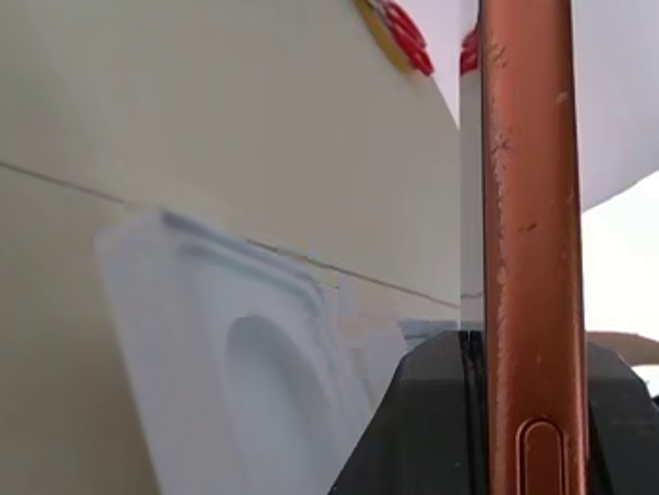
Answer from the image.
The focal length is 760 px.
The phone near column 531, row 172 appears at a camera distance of 2.6 inches.
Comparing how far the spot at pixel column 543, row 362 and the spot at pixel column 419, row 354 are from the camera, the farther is the spot at pixel column 419, row 354.
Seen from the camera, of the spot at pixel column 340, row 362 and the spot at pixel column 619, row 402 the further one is the spot at pixel column 340, row 362.
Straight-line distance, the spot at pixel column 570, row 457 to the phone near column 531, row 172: 1.0 inches.
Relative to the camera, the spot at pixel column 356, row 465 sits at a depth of 2.7 inches.
